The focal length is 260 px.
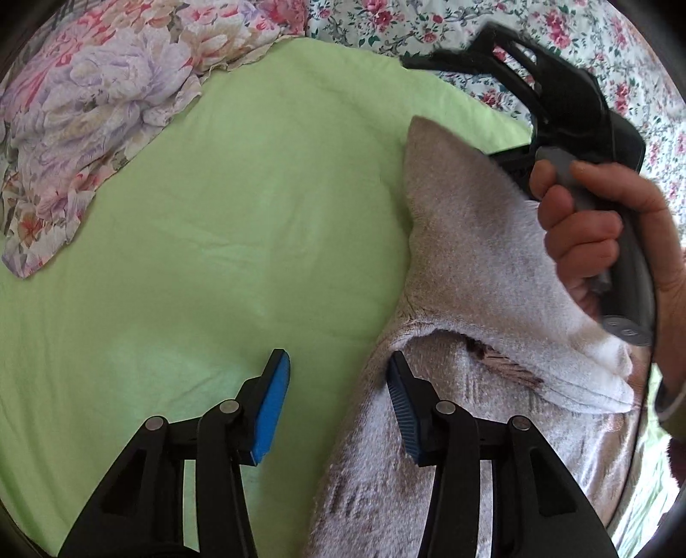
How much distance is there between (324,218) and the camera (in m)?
0.162

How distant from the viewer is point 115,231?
0.412 ft

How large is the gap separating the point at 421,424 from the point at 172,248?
15.6 centimetres

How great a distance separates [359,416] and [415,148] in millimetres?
191

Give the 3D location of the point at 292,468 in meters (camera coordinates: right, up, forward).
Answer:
(-0.024, -0.096, 0.116)

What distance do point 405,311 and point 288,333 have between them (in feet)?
0.211

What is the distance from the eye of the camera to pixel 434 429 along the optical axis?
0.072m

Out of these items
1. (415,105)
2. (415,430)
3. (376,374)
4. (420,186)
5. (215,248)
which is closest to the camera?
(415,430)

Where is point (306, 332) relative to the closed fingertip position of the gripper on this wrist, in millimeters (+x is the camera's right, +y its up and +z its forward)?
(-17, 10, 11)

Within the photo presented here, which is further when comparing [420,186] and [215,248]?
[420,186]

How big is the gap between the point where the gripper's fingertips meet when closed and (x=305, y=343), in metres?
0.020

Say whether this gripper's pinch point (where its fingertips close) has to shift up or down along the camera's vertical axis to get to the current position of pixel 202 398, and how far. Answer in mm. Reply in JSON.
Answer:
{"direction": "down", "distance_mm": 23}

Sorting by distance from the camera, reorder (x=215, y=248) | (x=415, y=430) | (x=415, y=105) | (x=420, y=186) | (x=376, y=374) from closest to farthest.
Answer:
(x=415, y=430) → (x=376, y=374) → (x=215, y=248) → (x=420, y=186) → (x=415, y=105)

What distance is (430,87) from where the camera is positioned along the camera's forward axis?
250 millimetres

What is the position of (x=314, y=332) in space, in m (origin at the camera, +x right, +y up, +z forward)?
(-0.013, -0.024, 0.143)

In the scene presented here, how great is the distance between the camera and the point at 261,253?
0.148 meters

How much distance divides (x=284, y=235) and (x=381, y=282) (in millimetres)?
64

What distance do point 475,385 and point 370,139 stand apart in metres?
0.199

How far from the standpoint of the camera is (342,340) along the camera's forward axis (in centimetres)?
14.4

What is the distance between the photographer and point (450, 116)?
0.240 m

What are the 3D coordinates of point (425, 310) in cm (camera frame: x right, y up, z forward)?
(4.7, -1.2, 13.6)

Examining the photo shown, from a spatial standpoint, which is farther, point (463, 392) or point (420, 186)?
point (420, 186)

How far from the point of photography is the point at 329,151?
17.6 centimetres

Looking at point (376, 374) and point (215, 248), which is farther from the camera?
point (215, 248)

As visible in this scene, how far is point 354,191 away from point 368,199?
0.46 inches

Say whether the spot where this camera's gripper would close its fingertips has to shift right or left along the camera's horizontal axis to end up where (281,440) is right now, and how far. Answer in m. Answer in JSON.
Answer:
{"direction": "left", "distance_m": 0.029}

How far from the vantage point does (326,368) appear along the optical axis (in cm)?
13.9
